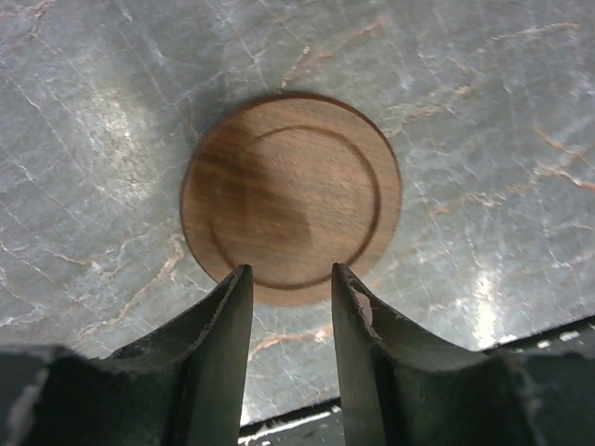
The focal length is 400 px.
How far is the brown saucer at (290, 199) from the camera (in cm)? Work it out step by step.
Real span ≈ 8.8 cm
Edge pixels: (196, 149), (386, 246)
Apparent span = √((386 − 196)² + (246 − 149)²) = 213 px
Distance from the camera = focal length × real span / apparent span = 400 × 8.8 / 213 = 16.5 cm
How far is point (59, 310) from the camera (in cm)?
16.5
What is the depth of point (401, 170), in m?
0.170
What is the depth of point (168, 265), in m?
0.167
